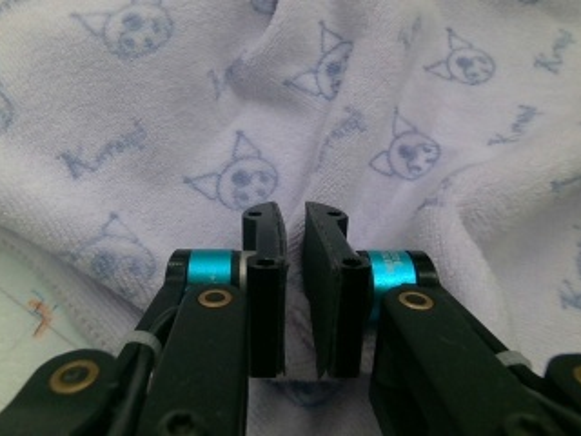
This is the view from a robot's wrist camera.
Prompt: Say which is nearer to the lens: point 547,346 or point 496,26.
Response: Point 547,346

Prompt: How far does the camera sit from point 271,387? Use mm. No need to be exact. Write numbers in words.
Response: Eighty-six millimetres

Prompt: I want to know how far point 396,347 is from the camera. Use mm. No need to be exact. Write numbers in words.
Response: Sixty-six millimetres

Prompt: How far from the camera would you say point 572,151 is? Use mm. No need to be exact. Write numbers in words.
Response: One hundred twelve millimetres

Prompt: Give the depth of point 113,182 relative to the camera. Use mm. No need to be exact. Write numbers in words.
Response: One hundred millimetres

